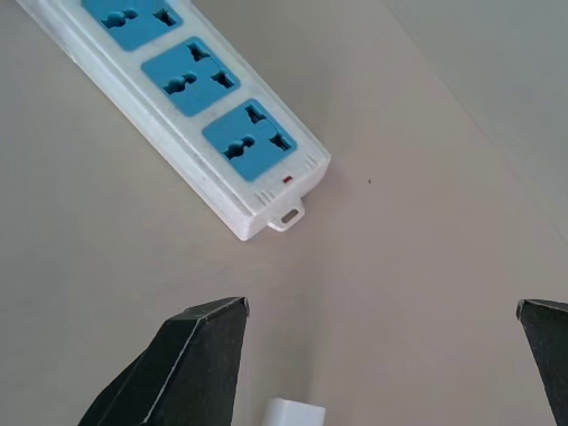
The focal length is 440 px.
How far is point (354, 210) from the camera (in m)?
0.27
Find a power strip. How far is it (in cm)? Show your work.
Location: (156, 56)
Edges: (139, 128), (229, 43)
Apparent size = sqrt((229 - 139)^2 + (128 - 43)^2) = 124 px
True size ≈ 6.3 cm
Depth = focal length * true size / apparent size = 440 * 6.3 / 124 = 22.4 cm
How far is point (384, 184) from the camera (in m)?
0.28
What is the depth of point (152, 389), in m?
0.06
